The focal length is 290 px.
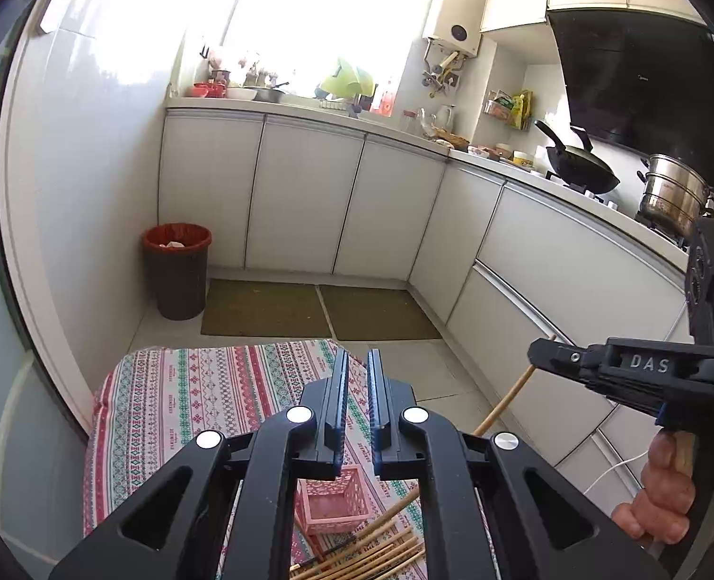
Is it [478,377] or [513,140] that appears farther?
[513,140]

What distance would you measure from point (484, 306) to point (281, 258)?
86.7 cm

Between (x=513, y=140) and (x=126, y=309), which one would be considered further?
(x=513, y=140)

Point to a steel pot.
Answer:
(673, 196)

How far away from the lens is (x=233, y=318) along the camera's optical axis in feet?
3.489

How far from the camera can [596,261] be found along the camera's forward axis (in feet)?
1.893

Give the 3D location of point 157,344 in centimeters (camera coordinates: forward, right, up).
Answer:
(82.7, -68.8, -18.8)

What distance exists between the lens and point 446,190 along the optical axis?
1225 mm

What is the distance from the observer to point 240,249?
1177 millimetres

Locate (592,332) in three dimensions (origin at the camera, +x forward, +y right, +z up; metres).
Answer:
(0.583, 0.622, -0.115)

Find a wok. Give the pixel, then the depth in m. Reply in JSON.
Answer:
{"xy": [578, 167], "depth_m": 0.751}

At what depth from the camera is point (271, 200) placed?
43.33 inches

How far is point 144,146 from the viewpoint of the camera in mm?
688

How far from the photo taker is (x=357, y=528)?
316 millimetres

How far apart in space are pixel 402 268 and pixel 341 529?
1289mm

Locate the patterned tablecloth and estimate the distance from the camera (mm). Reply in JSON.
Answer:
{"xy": [195, 404], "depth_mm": 432}

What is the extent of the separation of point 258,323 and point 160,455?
0.763 meters

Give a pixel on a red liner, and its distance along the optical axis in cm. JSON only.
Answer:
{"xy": [183, 233], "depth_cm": 98.2}

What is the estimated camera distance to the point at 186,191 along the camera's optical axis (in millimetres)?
969

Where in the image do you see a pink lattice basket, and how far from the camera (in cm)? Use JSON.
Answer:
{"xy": [332, 499], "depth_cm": 35.2}

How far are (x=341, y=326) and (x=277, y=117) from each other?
871 millimetres

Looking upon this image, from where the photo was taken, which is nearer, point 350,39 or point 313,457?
point 313,457
